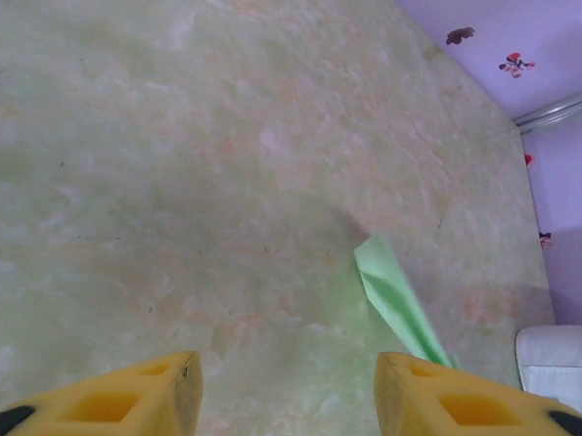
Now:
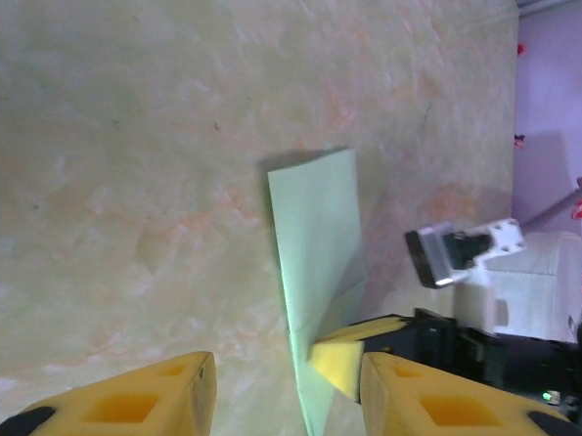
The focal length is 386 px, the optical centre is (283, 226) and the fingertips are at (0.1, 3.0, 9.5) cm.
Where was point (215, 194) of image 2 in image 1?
[267, 298]
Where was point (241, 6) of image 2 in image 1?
[280, 166]
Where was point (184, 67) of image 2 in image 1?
[243, 211]
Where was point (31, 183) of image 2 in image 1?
[149, 294]
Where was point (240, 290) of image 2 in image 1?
[288, 376]
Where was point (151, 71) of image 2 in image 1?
[222, 216]
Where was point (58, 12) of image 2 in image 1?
[169, 188]
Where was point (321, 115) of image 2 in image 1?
[345, 234]
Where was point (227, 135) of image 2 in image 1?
[274, 254]
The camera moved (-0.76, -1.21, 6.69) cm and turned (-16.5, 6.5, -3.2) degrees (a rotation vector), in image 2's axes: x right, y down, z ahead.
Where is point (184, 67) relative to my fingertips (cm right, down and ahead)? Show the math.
In image 1: (243, 211)
Lens distortion: small
Corrected for the turn = (243, 211) rotated by (16.5, -6.5, 3.2) degrees = (198, 90)
Disparity in y = 90 - 67 = 23 px
Pixels from centre = 90 - 226 = -136 px
Depth = (focal length · move down - pixels from centre · move ahead) / disparity = (386 · (-1.21) - (-136) · 6.69) / 23 = (-467.06 - (-909.84)) / 23 = 442.78 / 23 = 19.3 cm
Right of the camera = (x - centre x) · depth / focal length = (184 - 283) · 19.3 / 386 = -5.0 cm
Down from the camera = (y - centre y) · depth / focal length = (67 - 226) · 19.3 / 386 = -8.0 cm
From the fingertips = (right, down, depth) - fingertips = (-5.0, -8.0, 19.3) - (0.1, 3.0, 9.5) = (-5.1, -11.0, 9.8) cm
Between the fingers? no
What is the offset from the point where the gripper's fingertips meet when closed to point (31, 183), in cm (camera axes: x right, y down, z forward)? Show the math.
In image 1: (149, 294)
Lens distortion: small
Corrected for the turn = (149, 294) rotated by (16.5, -6.5, 3.2) degrees = (98, 173)
Disparity in x = 98 - 31 = 67 px
Pixels from centre = 98 - 283 = -185 px
Depth = (focal length · move right - pixels from centre · move ahead) / disparity = (386 · (-0.76) - (-185) · 6.69) / 67 = (-293.36 - (-1237.65)) / 67 = 944.29 / 67 = 14.1 cm
Right of the camera = (x - centre x) · depth / focal length = (31 - 283) · 14.1 / 386 = -9.2 cm
Down from the camera = (y - centre y) · depth / focal length = (183 - 226) · 14.1 / 386 = -1.6 cm
From the fingertips = (right, down, depth) - fingertips = (-9.2, -1.6, 14.1) - (0.1, 3.0, 9.5) = (-9.3, -4.6, 4.6) cm
Between the fingers? no
